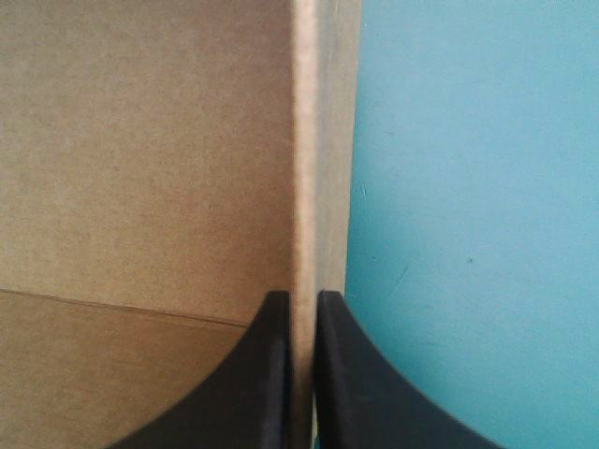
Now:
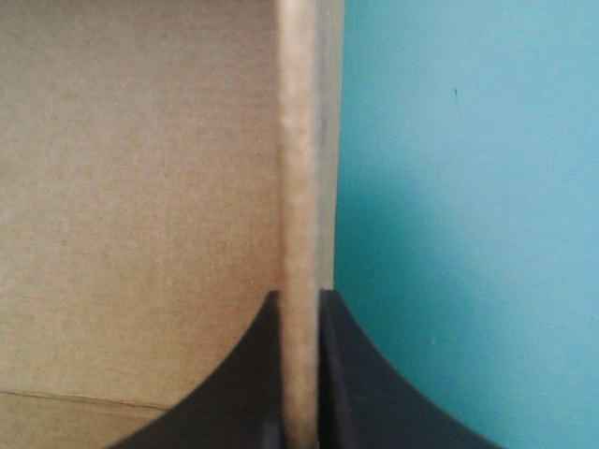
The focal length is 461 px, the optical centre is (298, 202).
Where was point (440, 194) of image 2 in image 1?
[497, 100]
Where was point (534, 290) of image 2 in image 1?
[586, 213]
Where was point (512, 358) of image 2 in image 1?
[553, 283]
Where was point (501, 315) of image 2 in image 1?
[547, 238]
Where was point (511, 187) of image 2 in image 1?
[577, 98]
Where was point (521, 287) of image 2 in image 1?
[573, 209]
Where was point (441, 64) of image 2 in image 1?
out of view
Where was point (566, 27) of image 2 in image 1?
out of view
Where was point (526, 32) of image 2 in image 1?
out of view
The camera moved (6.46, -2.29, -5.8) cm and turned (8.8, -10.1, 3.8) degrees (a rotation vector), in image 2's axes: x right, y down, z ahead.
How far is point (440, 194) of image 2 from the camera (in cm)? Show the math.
Match in image 1: (497, 100)
Lens distortion: small
Without the rotation = (497, 100) rotated by (-8.8, 10.1, -3.8) degrees = (590, 150)
Shift in x = 590 − 440 = 150 px
Pixels from centre = 590 − 298 = 292 px
Depth = (focal length × move right − pixels from centre × move ahead) ÷ shift = (461 × 6.46 − 292 × (-5.8)) ÷ 150 = (2978.06 − (-1693.6)) ÷ 150 = 4671.66 ÷ 150 = 31.1 cm
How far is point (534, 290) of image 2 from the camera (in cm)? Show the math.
Match in image 1: (586, 213)
Lens distortion: small
Without the rotation = (586, 213) rotated by (-8.8, 10.1, -3.8) degrees = (722, 266)
Shift in x = 722 − 534 = 188 px
Pixels from centre = 722 − 298 = 424 px
Depth = (focal length × move right − pixels from centre × move ahead) ÷ shift = (461 × 6.46 − 424 × (-5.8)) ÷ 188 = (2978.06 − (-2459.2)) ÷ 188 = 5437.26 ÷ 188 = 28.9 cm
